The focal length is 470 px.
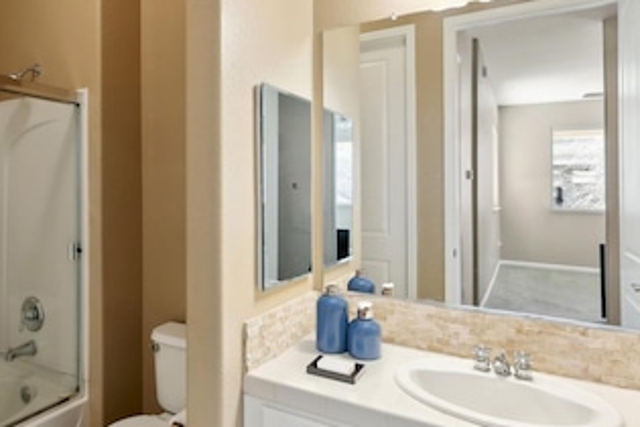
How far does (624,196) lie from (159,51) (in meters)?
1.89

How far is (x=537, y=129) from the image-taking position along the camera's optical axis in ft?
5.57

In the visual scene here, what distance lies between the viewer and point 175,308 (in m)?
2.25

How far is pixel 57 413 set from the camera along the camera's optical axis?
1.92 meters

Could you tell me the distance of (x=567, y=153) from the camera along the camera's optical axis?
5.44 ft

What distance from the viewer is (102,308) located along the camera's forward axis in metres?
2.07

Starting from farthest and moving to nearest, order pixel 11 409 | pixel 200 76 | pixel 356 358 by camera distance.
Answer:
pixel 11 409 > pixel 356 358 > pixel 200 76

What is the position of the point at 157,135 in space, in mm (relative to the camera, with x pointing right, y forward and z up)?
(-839, 2239, 396)

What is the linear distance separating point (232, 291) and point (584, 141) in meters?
1.12

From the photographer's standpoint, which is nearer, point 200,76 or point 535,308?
point 200,76

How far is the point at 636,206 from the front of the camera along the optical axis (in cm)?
157

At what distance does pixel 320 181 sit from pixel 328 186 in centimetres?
3

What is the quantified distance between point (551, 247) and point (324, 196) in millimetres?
703

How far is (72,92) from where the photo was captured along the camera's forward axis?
2.02m

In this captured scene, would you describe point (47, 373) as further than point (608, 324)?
Yes

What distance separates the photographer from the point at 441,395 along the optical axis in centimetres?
153

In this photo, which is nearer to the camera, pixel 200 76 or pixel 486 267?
pixel 200 76

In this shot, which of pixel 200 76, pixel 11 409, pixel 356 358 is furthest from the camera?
pixel 11 409

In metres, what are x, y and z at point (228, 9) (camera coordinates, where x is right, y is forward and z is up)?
(-0.27, 1.27, 0.57)

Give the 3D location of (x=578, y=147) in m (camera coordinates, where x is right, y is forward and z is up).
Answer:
(0.71, 1.64, 0.20)

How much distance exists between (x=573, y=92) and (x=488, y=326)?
74cm

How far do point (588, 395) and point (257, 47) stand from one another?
127 cm

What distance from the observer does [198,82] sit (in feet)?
4.21
